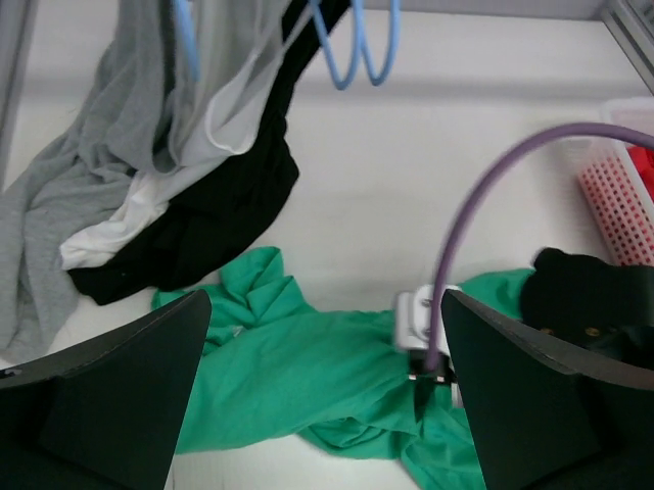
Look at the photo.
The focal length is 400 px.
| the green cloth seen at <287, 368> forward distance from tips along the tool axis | 0.062 m |
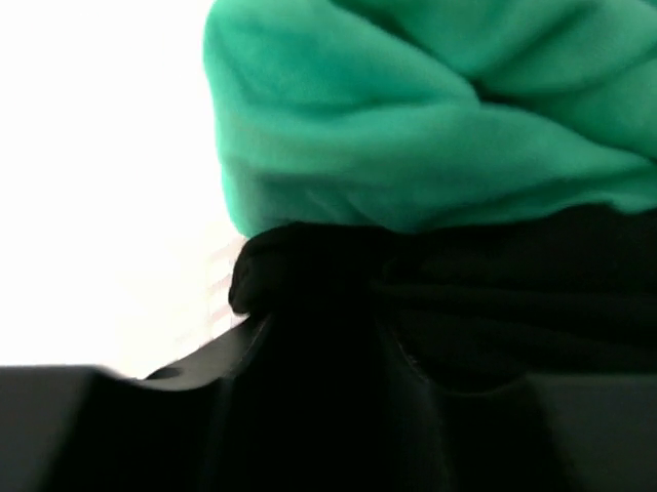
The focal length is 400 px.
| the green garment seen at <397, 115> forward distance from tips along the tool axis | 0.015 m |
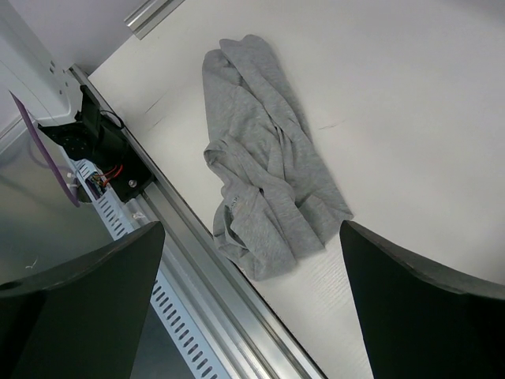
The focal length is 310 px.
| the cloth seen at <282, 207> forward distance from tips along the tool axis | 0.140 m |
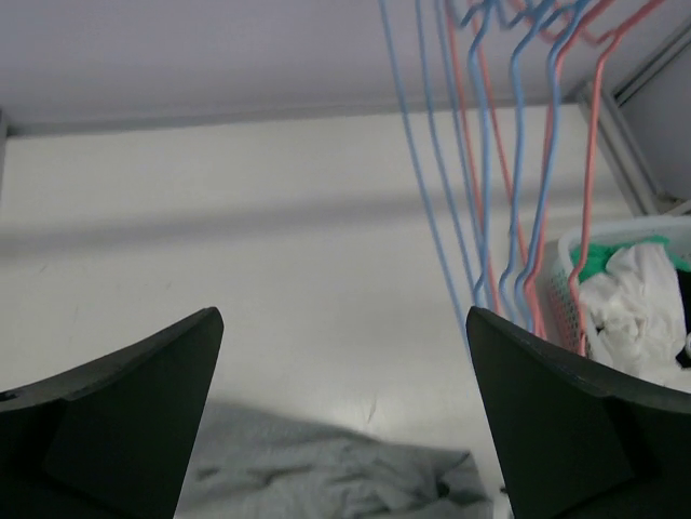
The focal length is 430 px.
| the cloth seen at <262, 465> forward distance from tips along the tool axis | 0.048 m |
